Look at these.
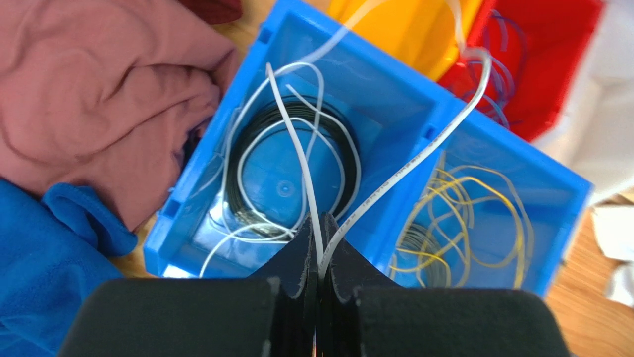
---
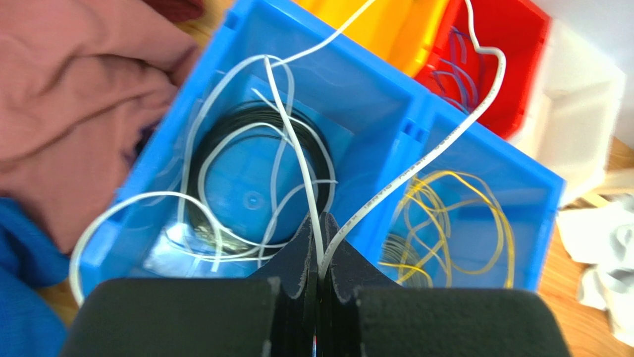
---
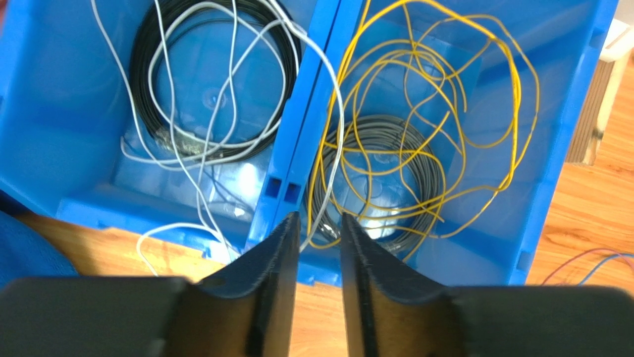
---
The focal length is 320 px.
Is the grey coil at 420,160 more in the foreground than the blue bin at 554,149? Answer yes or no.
no

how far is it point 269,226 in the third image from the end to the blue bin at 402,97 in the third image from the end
Around 17.7 centimeters.

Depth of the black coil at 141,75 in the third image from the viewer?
Somewhere near 25.1 centimeters.

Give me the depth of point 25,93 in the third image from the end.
Close to 26.1 centimeters.

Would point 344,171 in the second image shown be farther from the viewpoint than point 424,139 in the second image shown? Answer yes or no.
yes

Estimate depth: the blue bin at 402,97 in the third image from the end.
The camera is 26.8 centimeters from the blue bin at 402,97 in the third image from the end.

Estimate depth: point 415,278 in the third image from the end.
Point 415,278 in the third image from the end sits about 36.1 centimeters away.

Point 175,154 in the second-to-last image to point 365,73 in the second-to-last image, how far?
About 14.7 centimeters apart.

